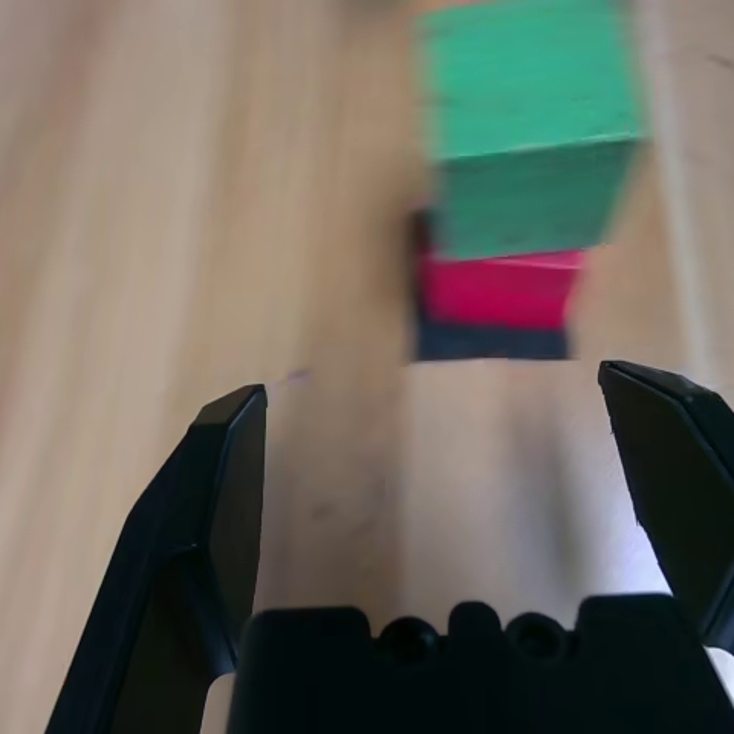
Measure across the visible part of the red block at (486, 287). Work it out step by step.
Actual size ~ 4.1 cm
Edge pixels: (421, 285), (573, 290)
Size in the image = sqrt((573 - 421)**2 + (290 - 285)**2) = 152 px
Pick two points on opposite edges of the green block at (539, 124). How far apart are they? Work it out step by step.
Actual size ~ 3.9 cm
Edge pixels: (432, 134), (640, 115)
Size in the image = sqrt((640 - 432)**2 + (134 - 115)**2) = 209 px
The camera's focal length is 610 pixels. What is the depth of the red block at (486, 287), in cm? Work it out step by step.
Depth = focal length * actual size / size in the image = 610 * 4.1 / 152 = 16.5 cm
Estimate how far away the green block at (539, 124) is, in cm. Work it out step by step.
Depth = focal length * actual size / size in the image = 610 * 3.9 / 209 = 11.4 cm
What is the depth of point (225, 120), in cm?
23.6
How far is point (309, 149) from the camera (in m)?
0.225
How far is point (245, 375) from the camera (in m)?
0.197
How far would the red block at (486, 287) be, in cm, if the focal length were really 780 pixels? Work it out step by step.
Depth = focal length * actual size / size in the image = 780 * 4.1 / 152 = 21.0 cm
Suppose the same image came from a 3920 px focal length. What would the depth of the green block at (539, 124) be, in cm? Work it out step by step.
Depth = focal length * actual size / size in the image = 3920 * 3.9 / 209 = 73.1 cm
